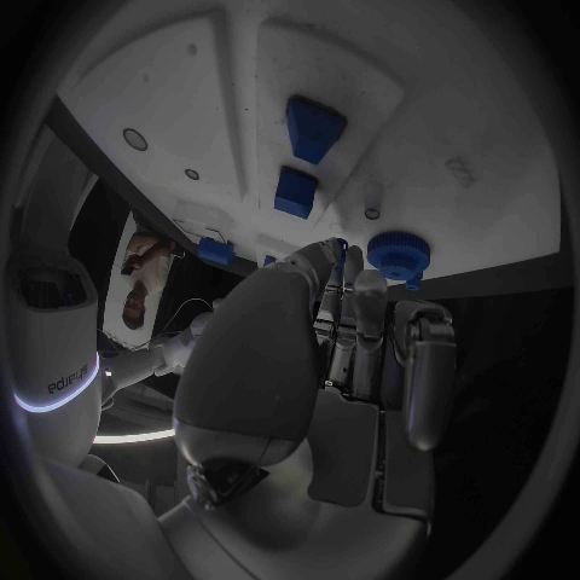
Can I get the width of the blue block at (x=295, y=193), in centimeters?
About 2.0 centimeters.
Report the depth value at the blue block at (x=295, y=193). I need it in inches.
Depth: 3.3 inches.
